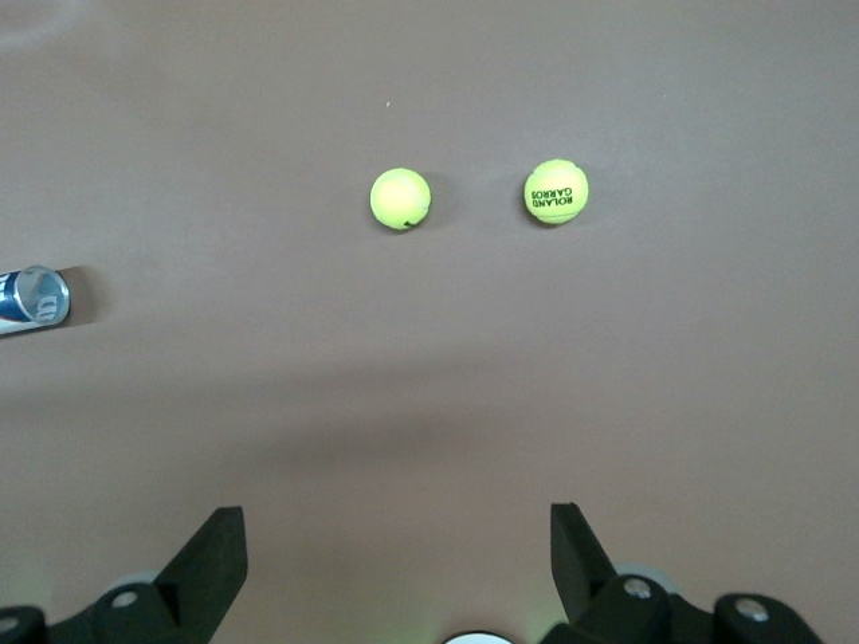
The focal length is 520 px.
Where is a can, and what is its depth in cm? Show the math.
Location: (34, 294)
Edge pixels: (26, 269), (37, 328)
Size in the image = √((37 − 26)² + (328 − 269)²) = 60 px
True size ≈ 7.4 cm
Depth = focal length × true size / size in the image = 520 × 7.4 / 60 = 64.1 cm
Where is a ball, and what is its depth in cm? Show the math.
Location: (400, 191)
Edge pixels: (378, 220), (421, 177)
Size in the image = √((421 − 378)² + (220 − 177)²) = 61 px
True size ≈ 6.7 cm
Depth = focal length × true size / size in the image = 520 × 6.7 / 61 = 57.1 cm
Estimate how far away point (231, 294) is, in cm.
65.8
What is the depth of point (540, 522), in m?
0.66
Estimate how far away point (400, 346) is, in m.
0.65
